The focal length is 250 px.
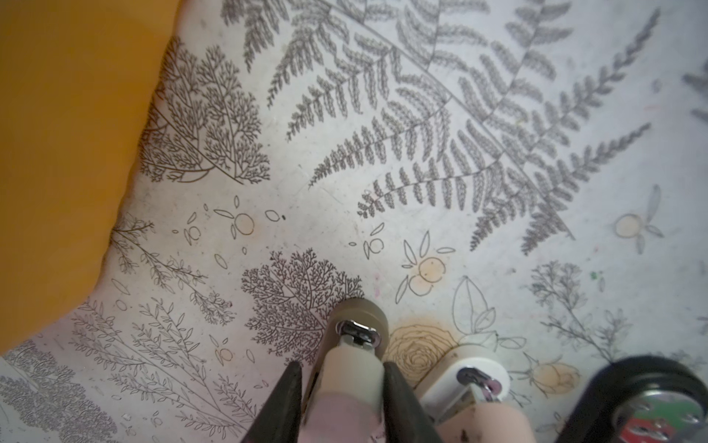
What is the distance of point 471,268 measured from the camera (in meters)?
0.10

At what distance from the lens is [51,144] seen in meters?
0.07

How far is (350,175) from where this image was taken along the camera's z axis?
0.311ft

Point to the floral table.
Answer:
(498,214)

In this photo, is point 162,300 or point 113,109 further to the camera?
point 162,300

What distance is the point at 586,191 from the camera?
85 mm

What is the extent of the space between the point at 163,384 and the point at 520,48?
22.7 cm

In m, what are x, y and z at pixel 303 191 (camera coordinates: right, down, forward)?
(-0.016, -0.015, 0.099)

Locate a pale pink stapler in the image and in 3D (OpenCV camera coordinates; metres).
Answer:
(352, 379), at (0.003, 0.041, 0.074)

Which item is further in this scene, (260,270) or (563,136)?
(260,270)

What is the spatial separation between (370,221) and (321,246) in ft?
0.08

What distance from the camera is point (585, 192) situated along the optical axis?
0.278ft

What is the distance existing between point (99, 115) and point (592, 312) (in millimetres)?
183

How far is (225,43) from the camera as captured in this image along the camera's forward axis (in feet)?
0.29

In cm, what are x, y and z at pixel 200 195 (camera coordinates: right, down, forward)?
(-6.2, -1.5, 10.7)

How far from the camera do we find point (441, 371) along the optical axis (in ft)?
0.35

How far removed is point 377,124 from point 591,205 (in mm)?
79

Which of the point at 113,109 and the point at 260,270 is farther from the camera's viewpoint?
the point at 260,270

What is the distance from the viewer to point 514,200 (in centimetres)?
8.9
